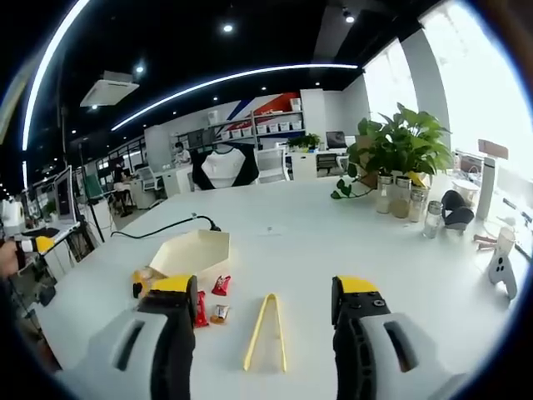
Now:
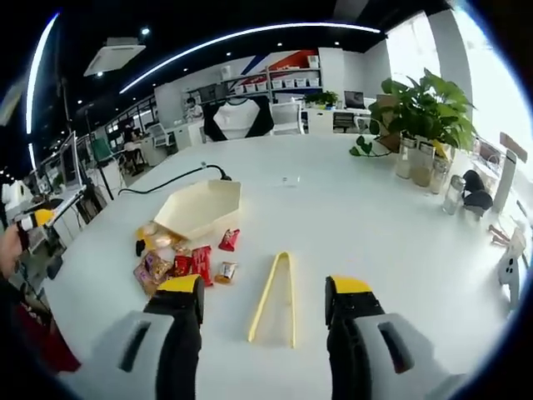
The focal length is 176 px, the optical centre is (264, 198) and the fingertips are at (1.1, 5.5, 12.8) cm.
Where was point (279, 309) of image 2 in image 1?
[269, 342]
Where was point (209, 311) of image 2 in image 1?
[205, 346]
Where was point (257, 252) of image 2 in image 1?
[247, 297]
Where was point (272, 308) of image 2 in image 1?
[263, 342]
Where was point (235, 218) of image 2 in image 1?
[225, 266]
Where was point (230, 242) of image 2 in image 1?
[222, 287]
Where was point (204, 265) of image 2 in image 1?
[199, 307]
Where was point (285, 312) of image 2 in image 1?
[275, 344]
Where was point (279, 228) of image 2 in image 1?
[266, 274]
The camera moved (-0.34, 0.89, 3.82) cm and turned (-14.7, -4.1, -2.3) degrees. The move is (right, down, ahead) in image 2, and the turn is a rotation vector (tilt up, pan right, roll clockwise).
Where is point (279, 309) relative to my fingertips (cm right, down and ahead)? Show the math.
Same point in image 1: (269, 342)
Lens distortion: too large to triangulate
Depth ~ 18.5 cm
Right of the camera ~ 1.9 cm
Down from the camera ~ 13.7 cm
Offset = (right, down, depth) - fingertips = (1.9, 13.7, 18.5) - (1.1, 5.5, 12.8) = (0.8, 8.2, 5.7) cm
Would closing now pinch that exact spot? no
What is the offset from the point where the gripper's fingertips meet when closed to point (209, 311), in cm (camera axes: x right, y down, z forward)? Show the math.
Same point in image 1: (205, 346)
Lens distortion: too large to triangulate
Depth ~ 18.8 cm
Right of the camera ~ -7.2 cm
Down from the camera ~ 14.8 cm
Offset = (right, down, depth) - fingertips = (-7.2, 14.8, 18.8) - (1.1, 5.5, 12.8) = (-8.3, 9.3, 6.0) cm
Would closing now pinch that exact spot? no
